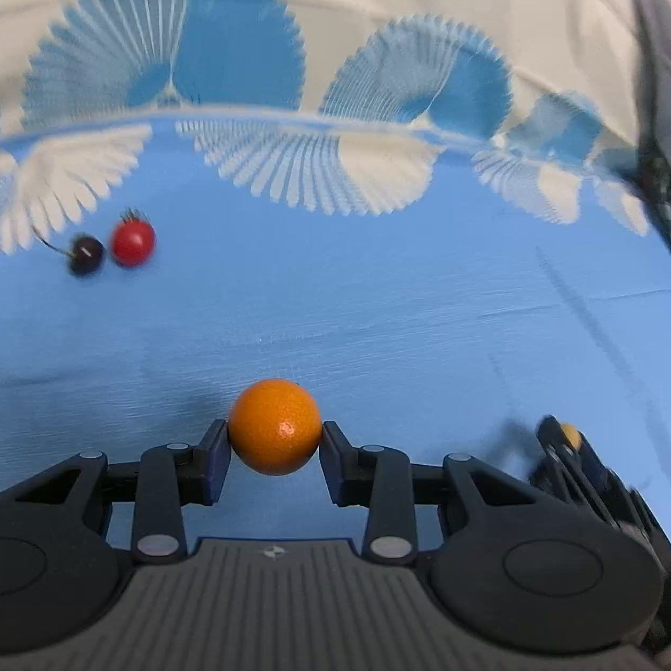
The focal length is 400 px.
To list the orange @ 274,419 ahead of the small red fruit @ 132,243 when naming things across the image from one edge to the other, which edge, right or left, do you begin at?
right
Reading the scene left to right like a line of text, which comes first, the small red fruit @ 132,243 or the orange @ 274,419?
the small red fruit
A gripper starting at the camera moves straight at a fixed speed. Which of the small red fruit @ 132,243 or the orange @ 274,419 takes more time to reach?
the small red fruit
